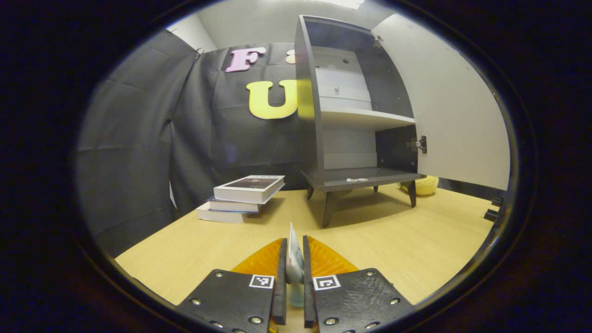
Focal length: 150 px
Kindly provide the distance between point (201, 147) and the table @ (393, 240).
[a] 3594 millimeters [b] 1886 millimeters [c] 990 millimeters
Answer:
c
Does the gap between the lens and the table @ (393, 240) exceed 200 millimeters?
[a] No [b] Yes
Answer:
b
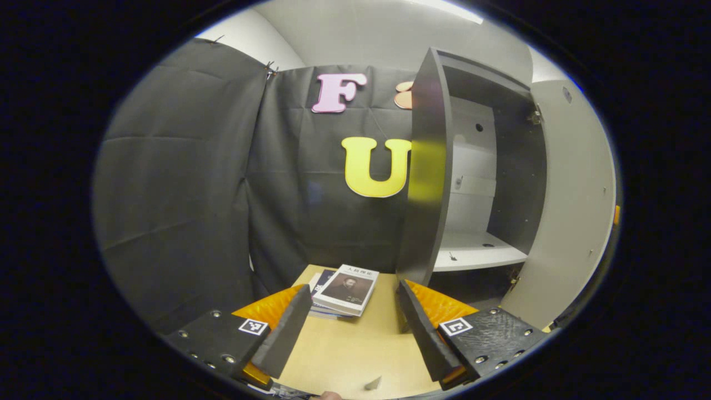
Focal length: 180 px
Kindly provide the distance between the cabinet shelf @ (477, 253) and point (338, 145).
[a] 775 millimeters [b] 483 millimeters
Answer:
a
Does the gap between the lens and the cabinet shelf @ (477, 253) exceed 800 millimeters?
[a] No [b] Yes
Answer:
a
